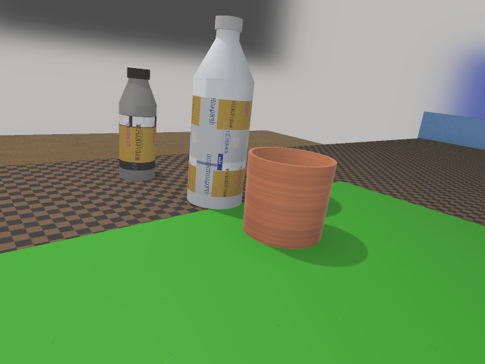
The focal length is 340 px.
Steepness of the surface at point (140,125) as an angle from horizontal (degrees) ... 90
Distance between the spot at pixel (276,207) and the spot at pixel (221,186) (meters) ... 0.100
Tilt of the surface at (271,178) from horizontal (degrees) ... 88
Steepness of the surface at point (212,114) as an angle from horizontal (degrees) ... 90
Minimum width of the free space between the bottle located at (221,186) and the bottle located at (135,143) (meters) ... 0.080
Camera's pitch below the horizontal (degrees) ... 16
